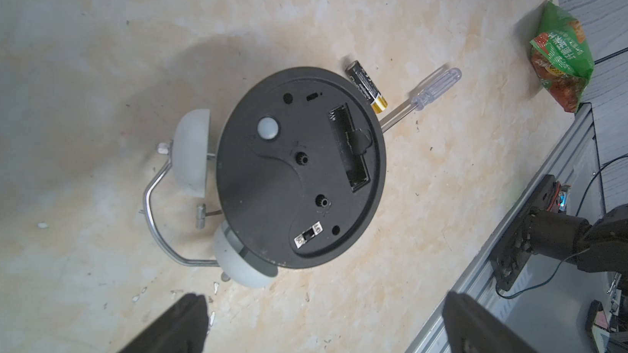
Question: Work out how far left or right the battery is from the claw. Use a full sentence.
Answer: Lining my fingers up with the battery takes a sideways move of 34mm to the right.

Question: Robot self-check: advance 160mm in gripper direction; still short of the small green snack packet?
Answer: yes

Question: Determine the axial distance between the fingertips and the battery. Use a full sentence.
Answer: Projected onto the approach axis, the distance from the fingertips to the battery comes to 160mm.

